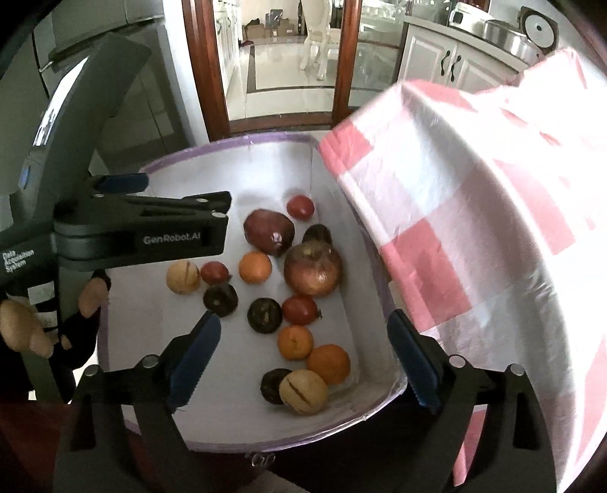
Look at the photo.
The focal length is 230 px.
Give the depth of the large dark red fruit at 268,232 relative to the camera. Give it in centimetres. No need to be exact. roughly 28 centimetres
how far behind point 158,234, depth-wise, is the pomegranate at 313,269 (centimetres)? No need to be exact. roughly 15 centimetres
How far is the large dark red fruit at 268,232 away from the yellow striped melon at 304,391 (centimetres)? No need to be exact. roughly 18 centimetres
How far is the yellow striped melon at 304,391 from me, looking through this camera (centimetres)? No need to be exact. roughly 18 centimetres
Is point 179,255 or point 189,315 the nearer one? point 179,255
